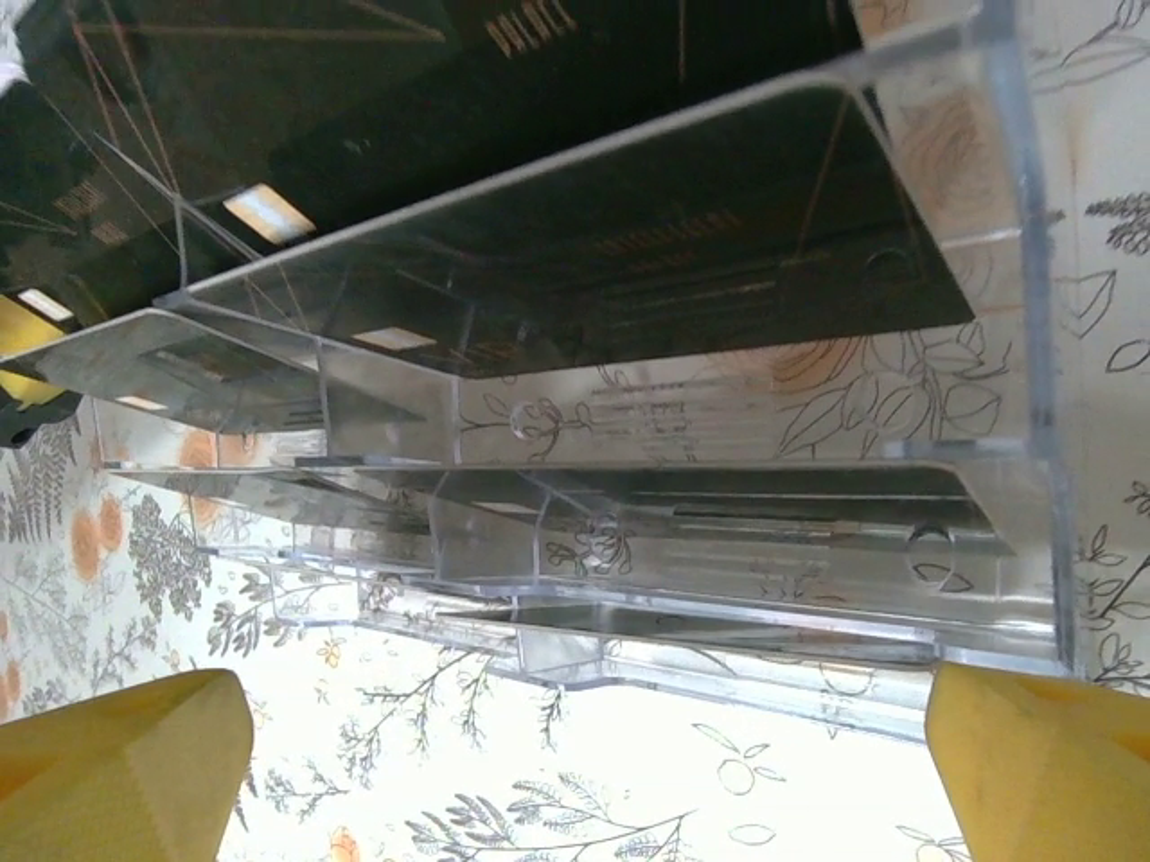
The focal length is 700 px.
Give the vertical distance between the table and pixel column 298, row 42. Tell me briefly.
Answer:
Its height is 0.100 metres.
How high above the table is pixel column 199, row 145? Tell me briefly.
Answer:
Its height is 0.098 metres.
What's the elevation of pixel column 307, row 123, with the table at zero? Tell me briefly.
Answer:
It's 0.095 metres up.
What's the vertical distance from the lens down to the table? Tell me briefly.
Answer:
The camera is at 0.141 metres.
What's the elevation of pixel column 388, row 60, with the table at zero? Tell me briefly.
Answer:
It's 0.096 metres up.
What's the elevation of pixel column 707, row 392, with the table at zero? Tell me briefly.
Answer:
It's 0.000 metres up.
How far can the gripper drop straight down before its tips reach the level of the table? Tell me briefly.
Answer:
The drop is 0.067 metres.
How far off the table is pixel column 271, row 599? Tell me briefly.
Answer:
It's 0.000 metres up.
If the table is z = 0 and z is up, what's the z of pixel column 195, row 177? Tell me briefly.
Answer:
It's 0.096 metres up.
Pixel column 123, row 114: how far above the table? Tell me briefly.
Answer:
It's 0.104 metres up.
